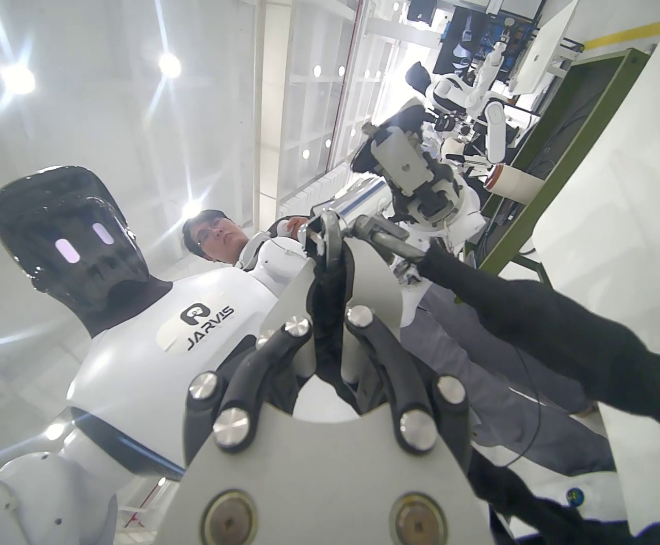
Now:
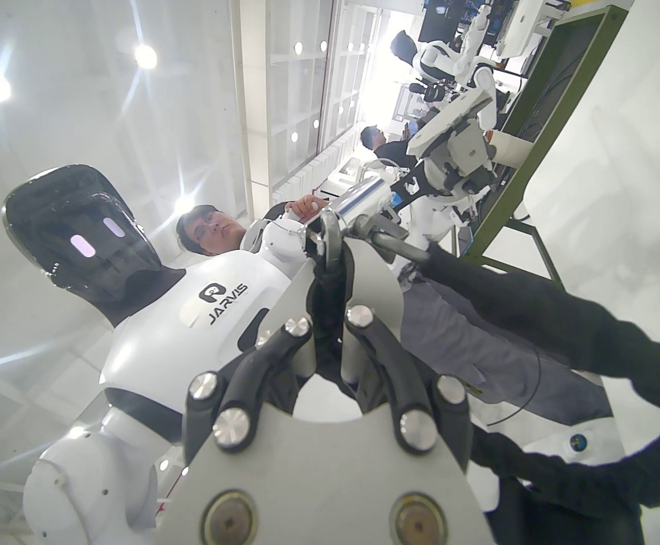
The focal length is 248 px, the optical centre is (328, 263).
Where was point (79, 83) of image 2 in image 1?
[101, 85]
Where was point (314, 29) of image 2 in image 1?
[334, 55]
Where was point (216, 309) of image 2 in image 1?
[196, 334]
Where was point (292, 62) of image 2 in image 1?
[310, 83]
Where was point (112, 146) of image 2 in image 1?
[127, 148]
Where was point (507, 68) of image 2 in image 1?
[518, 104]
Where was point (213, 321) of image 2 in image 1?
[191, 346]
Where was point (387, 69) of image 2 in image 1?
[401, 97]
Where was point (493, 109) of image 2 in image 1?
[502, 142]
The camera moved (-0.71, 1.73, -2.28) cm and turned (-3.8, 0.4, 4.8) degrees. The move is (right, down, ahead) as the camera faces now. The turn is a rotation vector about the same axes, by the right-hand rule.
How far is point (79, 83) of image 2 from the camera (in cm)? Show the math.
Match in image 1: (101, 85)
Lens distortion: too large to triangulate
Depth ≈ 230.0 cm
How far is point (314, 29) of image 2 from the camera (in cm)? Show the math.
Match in image 1: (334, 55)
Lens distortion: too large to triangulate
Depth ≈ 473.1 cm
